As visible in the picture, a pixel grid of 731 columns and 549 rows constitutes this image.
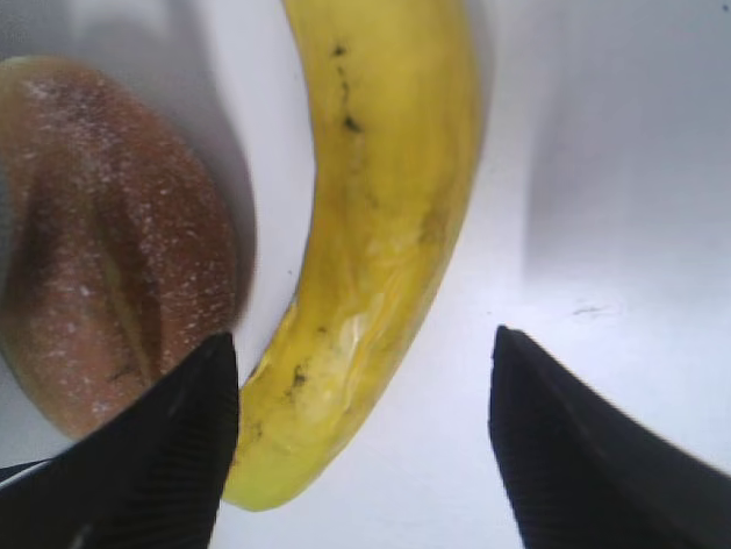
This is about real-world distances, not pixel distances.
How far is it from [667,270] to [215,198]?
0.121 metres

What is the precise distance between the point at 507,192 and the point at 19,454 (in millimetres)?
180

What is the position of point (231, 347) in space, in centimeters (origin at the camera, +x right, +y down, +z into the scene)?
(-2.7, 1.4, 11.5)

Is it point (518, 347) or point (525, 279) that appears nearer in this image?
point (518, 347)

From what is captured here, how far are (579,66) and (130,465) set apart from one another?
4.76 inches

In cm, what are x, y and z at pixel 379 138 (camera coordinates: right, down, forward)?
(0.3, -2.8, 11.5)

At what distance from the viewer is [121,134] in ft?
0.479

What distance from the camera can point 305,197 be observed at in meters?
0.171

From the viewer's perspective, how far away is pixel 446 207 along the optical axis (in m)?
0.121

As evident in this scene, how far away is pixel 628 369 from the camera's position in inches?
5.97

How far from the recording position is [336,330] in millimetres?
135

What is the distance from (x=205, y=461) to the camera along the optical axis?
0.329ft

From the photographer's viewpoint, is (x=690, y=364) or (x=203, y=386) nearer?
(x=203, y=386)

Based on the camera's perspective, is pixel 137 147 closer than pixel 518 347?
No

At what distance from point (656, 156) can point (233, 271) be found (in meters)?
0.116

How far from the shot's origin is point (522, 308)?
157mm

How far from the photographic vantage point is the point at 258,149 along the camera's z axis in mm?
171

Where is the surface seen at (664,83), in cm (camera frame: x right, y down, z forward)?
(6.6, -4.2, 12.5)

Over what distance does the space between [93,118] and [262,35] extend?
5.0cm

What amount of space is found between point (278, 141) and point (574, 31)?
3.32 inches

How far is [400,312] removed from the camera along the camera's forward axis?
131 mm
